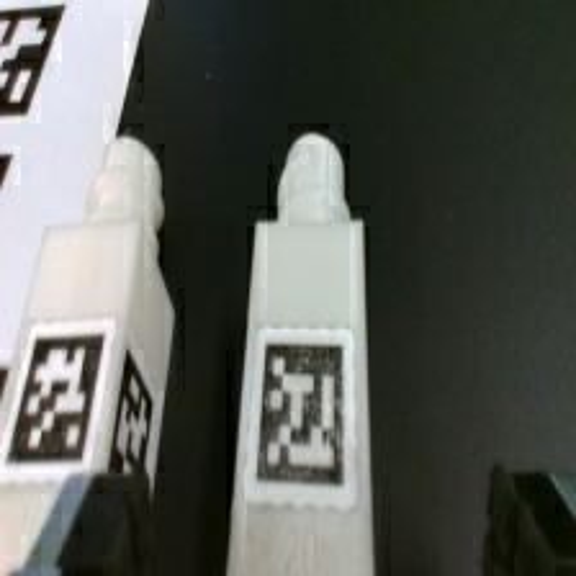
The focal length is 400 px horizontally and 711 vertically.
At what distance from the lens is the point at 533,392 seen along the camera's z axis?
0.394 ft

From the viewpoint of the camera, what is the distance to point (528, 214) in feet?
0.46

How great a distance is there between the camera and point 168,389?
0.13 metres

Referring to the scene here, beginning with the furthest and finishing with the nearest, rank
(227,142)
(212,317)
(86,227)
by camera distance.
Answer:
(227,142), (212,317), (86,227)

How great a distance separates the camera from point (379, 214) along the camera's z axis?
147mm

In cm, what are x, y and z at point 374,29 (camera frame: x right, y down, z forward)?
(3.6, -6.3, 18.0)

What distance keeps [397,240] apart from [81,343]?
100mm

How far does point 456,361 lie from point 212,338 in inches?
3.08

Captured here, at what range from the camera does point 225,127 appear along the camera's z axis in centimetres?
16.8

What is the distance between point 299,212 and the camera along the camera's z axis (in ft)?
0.39

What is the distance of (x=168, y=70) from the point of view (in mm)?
183

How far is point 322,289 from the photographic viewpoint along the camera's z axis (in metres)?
0.10

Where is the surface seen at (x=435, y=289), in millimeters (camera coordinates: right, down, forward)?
(47, 1, 134)

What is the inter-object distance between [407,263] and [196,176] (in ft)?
0.27

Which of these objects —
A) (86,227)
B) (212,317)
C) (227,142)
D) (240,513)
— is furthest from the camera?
(227,142)

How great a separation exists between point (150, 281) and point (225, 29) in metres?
0.10

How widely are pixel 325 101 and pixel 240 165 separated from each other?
3.9cm

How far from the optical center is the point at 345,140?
6.30 inches

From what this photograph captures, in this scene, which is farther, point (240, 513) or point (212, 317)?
point (212, 317)

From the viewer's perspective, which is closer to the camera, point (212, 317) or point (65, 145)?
point (212, 317)

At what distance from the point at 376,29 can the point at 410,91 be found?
0.03m

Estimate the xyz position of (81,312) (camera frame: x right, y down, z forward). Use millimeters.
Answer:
(-56, 4, 108)

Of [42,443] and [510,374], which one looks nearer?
[42,443]
